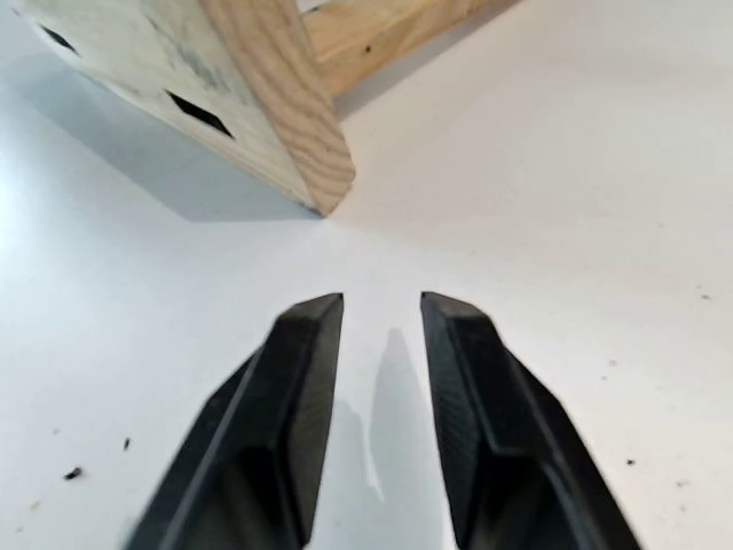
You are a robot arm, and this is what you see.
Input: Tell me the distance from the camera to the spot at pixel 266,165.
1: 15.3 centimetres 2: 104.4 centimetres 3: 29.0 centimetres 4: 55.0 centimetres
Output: 1: 15.3 centimetres
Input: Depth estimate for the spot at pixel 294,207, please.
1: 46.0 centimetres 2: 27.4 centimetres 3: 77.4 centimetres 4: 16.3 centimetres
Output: 4: 16.3 centimetres
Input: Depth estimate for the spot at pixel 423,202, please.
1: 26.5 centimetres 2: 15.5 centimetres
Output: 2: 15.5 centimetres
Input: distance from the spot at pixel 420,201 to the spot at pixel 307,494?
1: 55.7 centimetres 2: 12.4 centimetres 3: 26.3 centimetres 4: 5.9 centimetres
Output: 2: 12.4 centimetres
